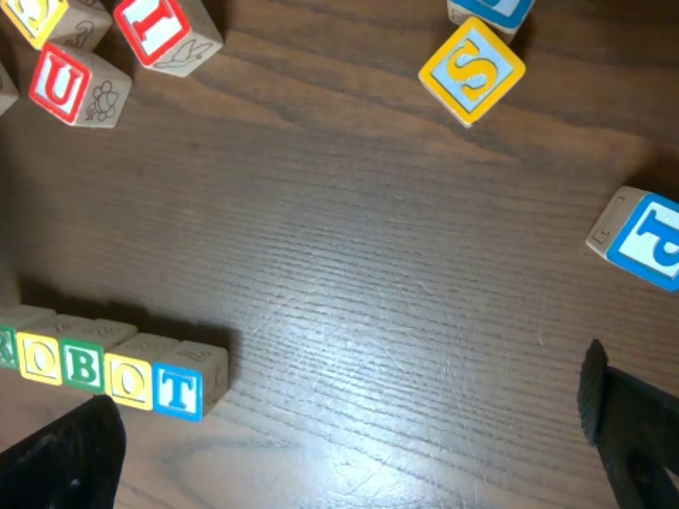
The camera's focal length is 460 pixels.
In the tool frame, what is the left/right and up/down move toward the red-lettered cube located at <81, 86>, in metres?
left: 0.123 m, up: 0.053 m
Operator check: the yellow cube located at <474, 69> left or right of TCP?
right
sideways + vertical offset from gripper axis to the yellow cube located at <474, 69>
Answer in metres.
right: 0.050 m, up: 0.062 m
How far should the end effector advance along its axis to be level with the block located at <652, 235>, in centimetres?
8.7 cm
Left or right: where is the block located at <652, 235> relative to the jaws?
right
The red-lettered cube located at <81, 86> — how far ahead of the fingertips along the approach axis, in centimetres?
15.5 cm
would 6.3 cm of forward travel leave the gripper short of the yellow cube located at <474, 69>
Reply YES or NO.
YES
